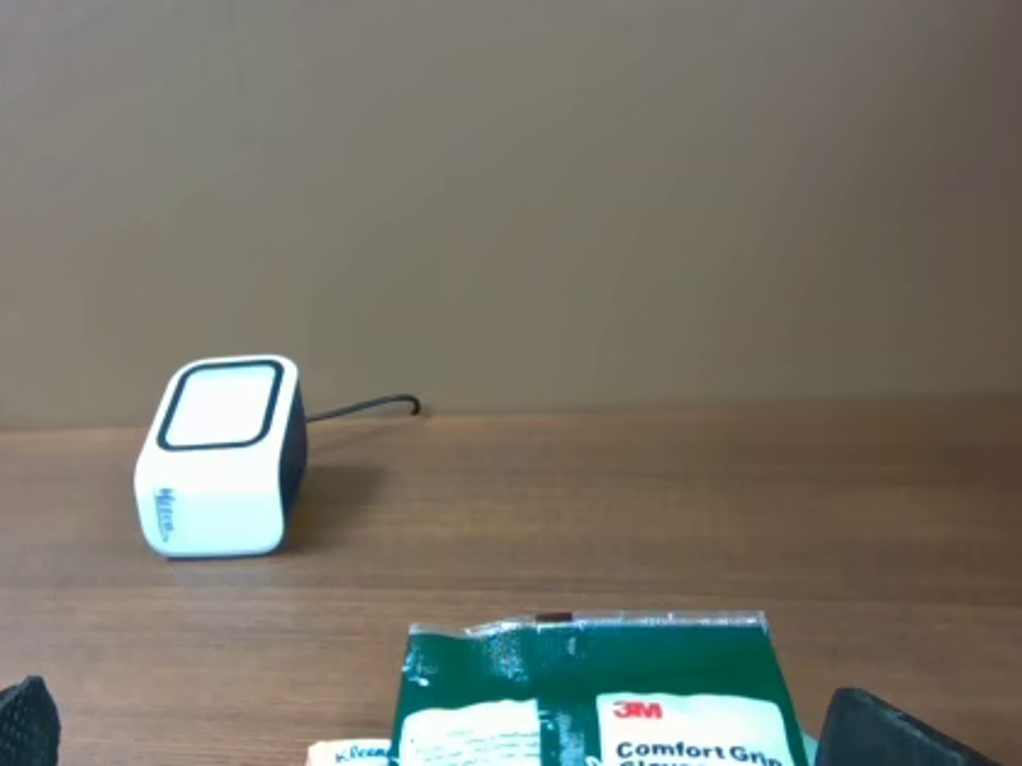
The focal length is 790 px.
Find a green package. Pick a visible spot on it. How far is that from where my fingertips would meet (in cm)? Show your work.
Where the fingertips would meet: pixel (436, 725), depth ≈ 9.5 cm
Green package: pixel (599, 755), depth ≈ 24.9 cm
Forward = object depth - fingertip depth = 24.9 - 9.5 = 15.4 cm
Right of the fingertips ≈ 5.1 cm
Down from the fingertips ≈ 6.6 cm
Straight-line distance = √(forward² + right² + down²) = √(15.4² + 5.1² + 6.6²) = 17.5 cm
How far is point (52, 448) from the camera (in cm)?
65.5
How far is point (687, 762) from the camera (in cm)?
23.9
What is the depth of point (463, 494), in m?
0.519
